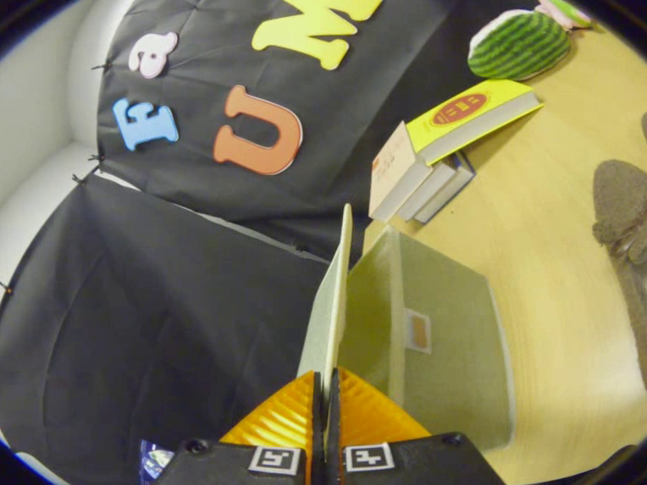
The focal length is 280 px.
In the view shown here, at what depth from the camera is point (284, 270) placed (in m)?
1.081

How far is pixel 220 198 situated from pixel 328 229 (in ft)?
1.536

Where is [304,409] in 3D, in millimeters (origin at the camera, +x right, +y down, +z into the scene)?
(-8, 78, 95)

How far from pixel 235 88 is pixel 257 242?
685 millimetres

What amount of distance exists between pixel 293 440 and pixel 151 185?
4.426 ft

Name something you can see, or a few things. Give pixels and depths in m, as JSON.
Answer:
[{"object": "wooden table", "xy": [550, 228], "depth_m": 0.256}, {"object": "pale green storage box", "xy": [449, 347], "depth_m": 0.206}]

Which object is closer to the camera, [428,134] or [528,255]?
[528,255]

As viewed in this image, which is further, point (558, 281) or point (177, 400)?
point (177, 400)

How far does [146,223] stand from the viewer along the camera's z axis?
1020 millimetres

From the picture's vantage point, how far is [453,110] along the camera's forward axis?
1.528 feet

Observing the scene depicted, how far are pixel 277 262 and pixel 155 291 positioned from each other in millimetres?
516

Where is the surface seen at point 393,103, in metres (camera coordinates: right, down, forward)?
(0.199, -0.463, 0.690)

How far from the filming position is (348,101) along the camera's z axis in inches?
28.30

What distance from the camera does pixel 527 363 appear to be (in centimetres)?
20.3

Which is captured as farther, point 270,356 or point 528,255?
point 270,356

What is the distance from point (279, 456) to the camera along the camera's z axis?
5.6 centimetres

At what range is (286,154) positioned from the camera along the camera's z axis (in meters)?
0.893

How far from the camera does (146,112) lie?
2.715 ft
